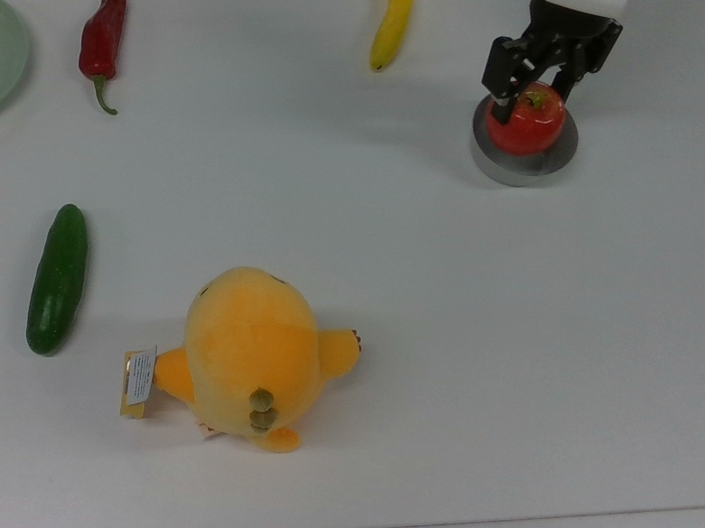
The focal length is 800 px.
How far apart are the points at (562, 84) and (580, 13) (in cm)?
13.7
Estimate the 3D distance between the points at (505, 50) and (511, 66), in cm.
1.8
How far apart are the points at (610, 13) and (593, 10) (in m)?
0.014
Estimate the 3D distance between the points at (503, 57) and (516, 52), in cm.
1.4
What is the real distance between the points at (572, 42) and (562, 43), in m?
0.011
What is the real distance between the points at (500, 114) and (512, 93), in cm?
3.3
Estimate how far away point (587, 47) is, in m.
0.847
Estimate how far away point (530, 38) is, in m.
0.785
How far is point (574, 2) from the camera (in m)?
0.678
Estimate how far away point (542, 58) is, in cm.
79.4
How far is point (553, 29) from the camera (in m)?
0.757
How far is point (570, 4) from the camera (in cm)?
68.2
